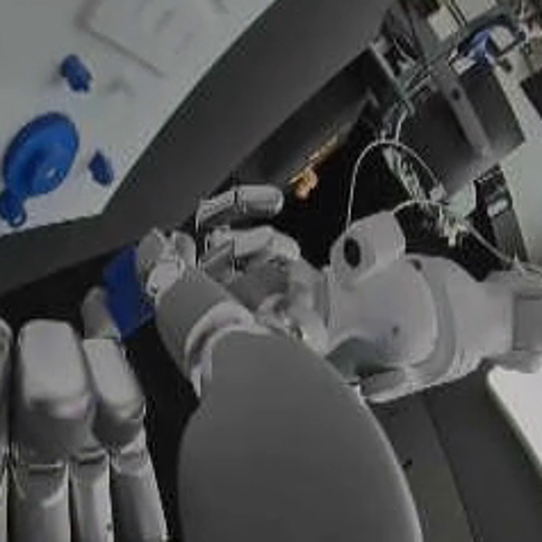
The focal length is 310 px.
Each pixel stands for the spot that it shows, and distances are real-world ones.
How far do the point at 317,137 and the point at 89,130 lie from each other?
129.4cm

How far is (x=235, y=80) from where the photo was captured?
36.6cm

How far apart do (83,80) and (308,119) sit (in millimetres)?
1317

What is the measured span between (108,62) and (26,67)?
0.06 meters

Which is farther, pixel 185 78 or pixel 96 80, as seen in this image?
pixel 185 78

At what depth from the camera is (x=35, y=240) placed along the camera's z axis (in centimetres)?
26.5

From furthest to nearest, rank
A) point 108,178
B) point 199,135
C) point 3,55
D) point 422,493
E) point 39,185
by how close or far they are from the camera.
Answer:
point 422,493
point 199,135
point 108,178
point 39,185
point 3,55

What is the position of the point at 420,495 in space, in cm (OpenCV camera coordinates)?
(100.9, 100.8, 166.8)

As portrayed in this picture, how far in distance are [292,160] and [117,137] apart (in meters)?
1.24

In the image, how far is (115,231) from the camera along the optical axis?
0.45 meters

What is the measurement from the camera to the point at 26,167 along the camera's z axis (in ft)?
0.52

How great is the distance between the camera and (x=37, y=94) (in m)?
0.14

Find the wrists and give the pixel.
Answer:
(381,322)

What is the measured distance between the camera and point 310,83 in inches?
23.07

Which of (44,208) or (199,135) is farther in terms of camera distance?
(199,135)

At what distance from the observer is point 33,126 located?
0.499 ft

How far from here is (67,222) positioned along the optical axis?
0.974ft

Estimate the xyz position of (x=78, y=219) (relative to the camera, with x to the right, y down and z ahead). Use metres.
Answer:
(-0.219, -0.059, 0.319)
